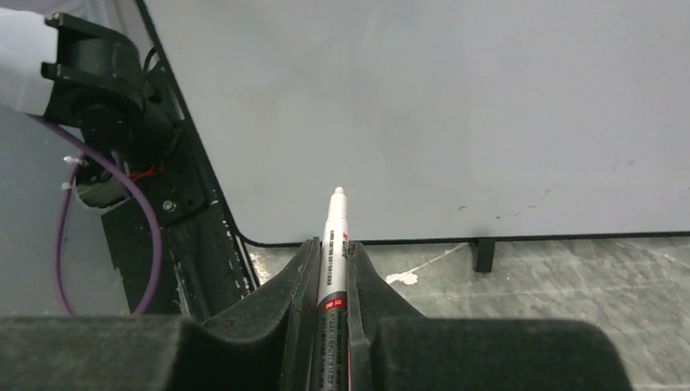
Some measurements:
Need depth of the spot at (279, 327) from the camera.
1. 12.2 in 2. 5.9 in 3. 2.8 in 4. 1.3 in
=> 3
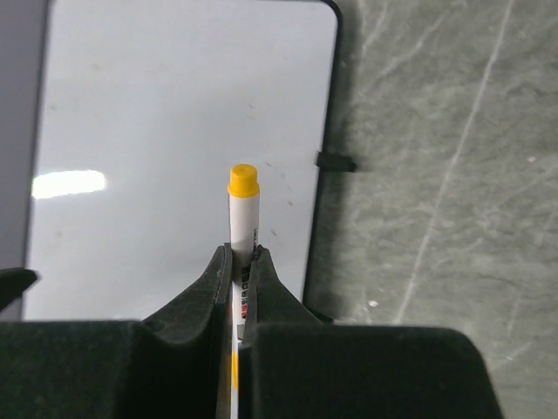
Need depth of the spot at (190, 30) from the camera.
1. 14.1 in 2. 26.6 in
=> 1
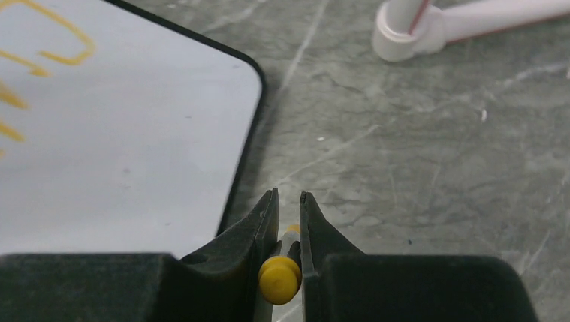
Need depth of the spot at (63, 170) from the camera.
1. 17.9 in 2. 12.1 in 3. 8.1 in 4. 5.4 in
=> 3
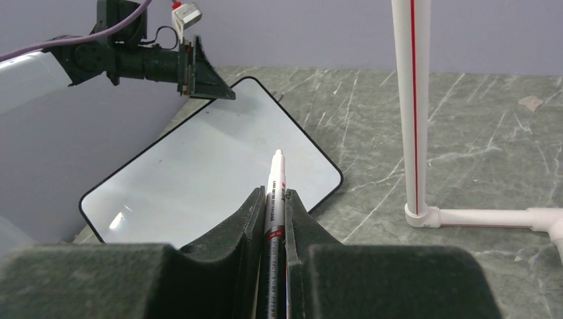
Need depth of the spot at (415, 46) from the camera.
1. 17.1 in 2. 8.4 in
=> 2
